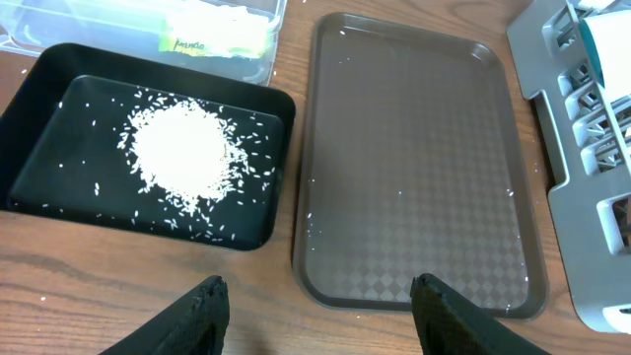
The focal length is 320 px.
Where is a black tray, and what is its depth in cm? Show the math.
Location: (62, 157)
Edge pixels: (127, 228), (157, 64)
Span in the image = sqrt((157 - 127)^2 + (228 - 64)^2) = 167 px
Physical span: about 18.3 cm
Distance = focal length * physical span / span in the image = 320 * 18.3 / 167 = 35.1 cm
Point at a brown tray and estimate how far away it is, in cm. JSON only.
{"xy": [415, 207], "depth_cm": 38.9}
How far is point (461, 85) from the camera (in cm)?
47.8
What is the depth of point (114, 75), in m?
0.37
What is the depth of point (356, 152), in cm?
40.2
